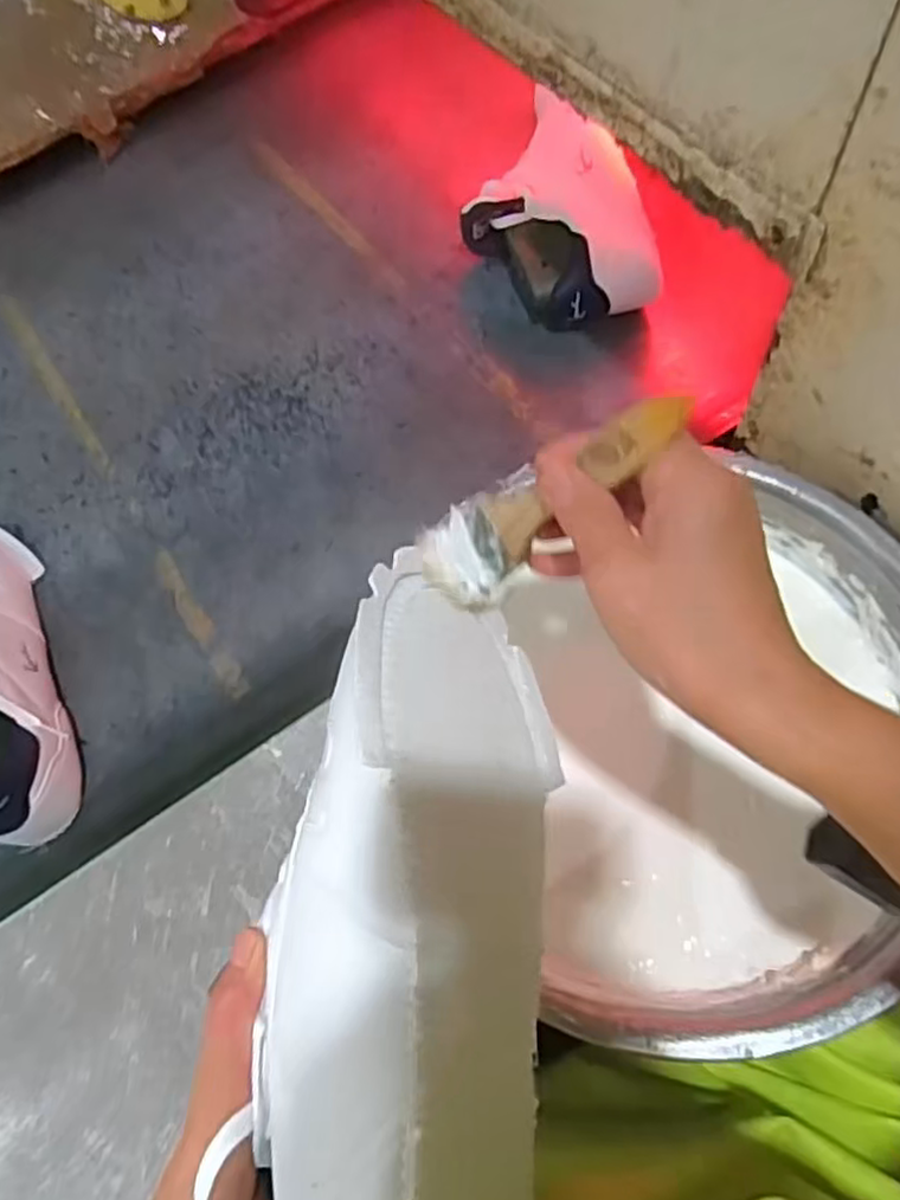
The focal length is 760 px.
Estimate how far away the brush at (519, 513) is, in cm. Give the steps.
Edges: (451, 603), (677, 398)
Physical size parallel to the image plane ~ 12.2 cm
Apparent size = sqrt((677 - 451)**2 + (603 - 398)**2) = 305 px
Depth = focal length * physical size / apparent size = 760 * 12.2 / 305 = 30.4 cm
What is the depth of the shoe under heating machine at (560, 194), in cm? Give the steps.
Edges: (537, 85), (566, 330)
Physical size parallel to the image plane ~ 22.1 cm
Apparent size = sqrt((566 - 537)**2 + (330 - 85)**2) = 247 px
Depth = focal length * physical size / apparent size = 760 * 22.1 / 247 = 68.0 cm
